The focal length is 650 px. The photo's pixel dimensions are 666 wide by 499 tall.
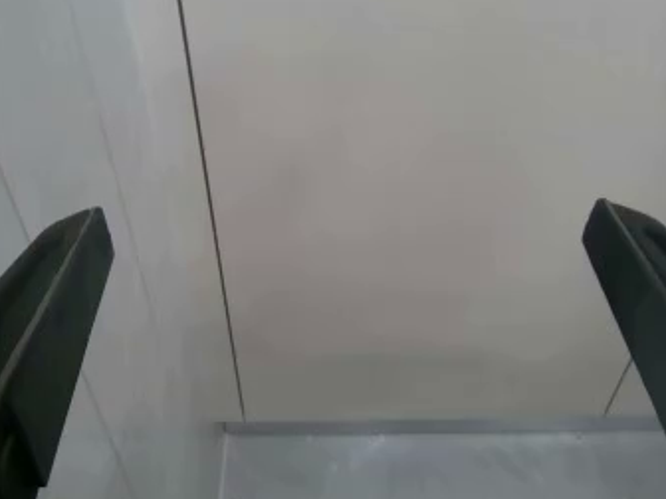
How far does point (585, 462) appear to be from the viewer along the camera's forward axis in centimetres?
81.7

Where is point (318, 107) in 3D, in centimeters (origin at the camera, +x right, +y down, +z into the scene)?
(-1.1, -10.5, 48.3)

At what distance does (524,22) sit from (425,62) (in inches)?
2.76

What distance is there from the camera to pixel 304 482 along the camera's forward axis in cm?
79.1

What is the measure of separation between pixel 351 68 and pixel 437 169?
0.116 m

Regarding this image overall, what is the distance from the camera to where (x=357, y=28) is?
443mm

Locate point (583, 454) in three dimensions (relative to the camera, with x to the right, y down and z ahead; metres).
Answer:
(0.315, 0.258, 0.823)

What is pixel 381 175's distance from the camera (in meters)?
0.529

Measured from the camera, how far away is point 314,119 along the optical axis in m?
0.490

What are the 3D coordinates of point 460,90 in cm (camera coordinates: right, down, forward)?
(9.3, -11.6, 47.9)

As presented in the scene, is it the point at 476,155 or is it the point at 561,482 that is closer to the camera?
the point at 476,155

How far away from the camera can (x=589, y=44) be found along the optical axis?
0.457 meters

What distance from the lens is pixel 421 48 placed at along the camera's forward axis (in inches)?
17.94

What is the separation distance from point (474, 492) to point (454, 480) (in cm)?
2.7

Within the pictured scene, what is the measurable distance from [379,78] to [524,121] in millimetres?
119

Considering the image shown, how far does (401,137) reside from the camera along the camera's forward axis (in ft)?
1.658

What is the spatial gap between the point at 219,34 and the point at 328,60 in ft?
0.254

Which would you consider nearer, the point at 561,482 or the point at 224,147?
the point at 224,147

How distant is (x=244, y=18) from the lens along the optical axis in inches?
17.12

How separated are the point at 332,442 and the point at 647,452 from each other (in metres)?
0.397
